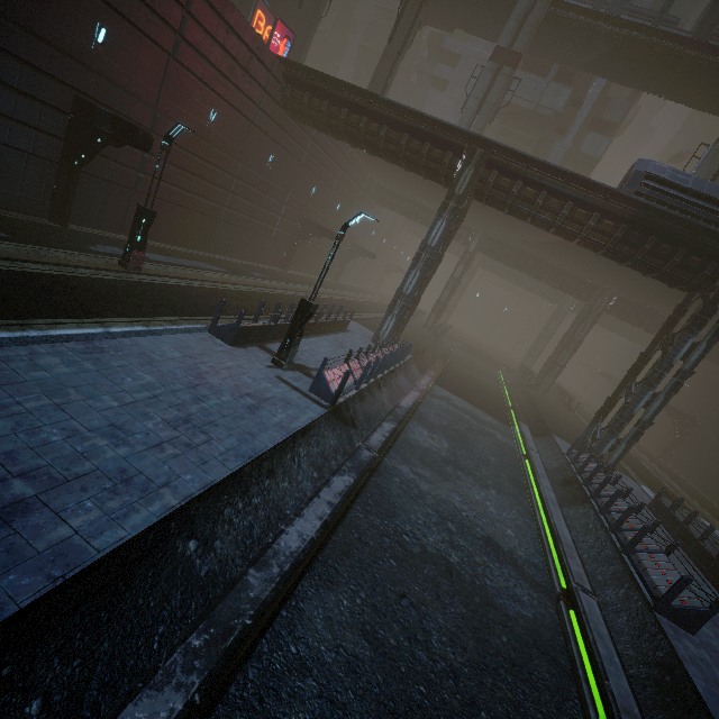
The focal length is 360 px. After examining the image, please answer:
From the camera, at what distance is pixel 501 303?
73.4m

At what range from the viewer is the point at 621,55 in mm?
27531

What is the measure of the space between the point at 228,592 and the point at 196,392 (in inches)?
187

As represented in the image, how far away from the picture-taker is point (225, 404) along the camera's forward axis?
8.71 m

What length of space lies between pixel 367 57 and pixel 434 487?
205 ft

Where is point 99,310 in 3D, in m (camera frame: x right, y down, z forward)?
(-7.26, -1.36, 10.03)

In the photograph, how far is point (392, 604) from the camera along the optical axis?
714 cm

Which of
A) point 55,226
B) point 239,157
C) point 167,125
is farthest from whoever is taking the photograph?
point 239,157

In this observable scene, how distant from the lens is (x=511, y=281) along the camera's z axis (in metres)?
51.4

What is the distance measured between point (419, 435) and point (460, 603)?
786 centimetres

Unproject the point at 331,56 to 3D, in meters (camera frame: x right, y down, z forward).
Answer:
(-4.30, -47.35, 56.22)

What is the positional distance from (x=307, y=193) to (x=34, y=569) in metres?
30.8

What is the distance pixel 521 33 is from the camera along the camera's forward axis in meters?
26.2

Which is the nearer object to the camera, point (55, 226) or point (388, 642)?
point (388, 642)

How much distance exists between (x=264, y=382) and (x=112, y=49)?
14.9 metres

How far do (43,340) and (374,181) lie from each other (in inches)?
1496

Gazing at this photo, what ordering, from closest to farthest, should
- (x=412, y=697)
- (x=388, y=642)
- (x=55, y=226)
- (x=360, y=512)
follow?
(x=412, y=697) → (x=388, y=642) → (x=360, y=512) → (x=55, y=226)

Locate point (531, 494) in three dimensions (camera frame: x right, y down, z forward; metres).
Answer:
(7.12, 5.59, 14.85)

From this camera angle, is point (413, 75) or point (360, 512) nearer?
point (360, 512)

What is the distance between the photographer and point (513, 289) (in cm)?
6894

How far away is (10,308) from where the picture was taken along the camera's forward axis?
26.9ft

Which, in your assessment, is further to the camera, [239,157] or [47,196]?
[239,157]

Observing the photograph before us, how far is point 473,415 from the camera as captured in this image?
22.4 meters
